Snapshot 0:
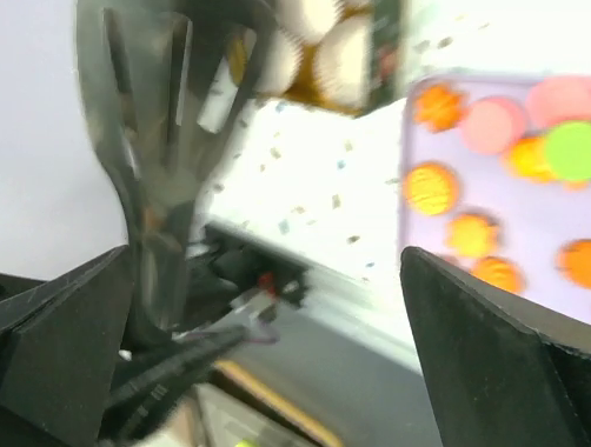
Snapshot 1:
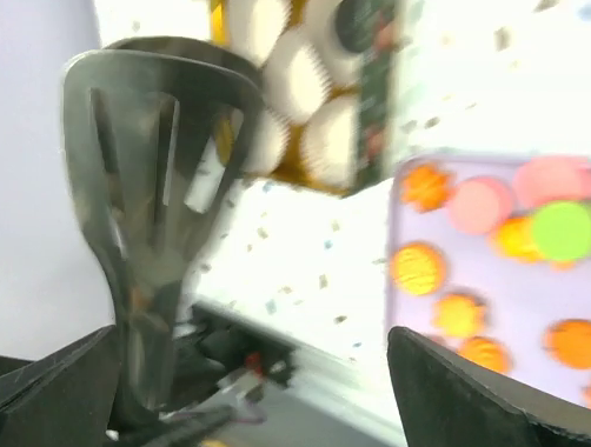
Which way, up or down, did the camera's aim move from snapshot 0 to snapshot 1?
up
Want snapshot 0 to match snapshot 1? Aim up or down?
up
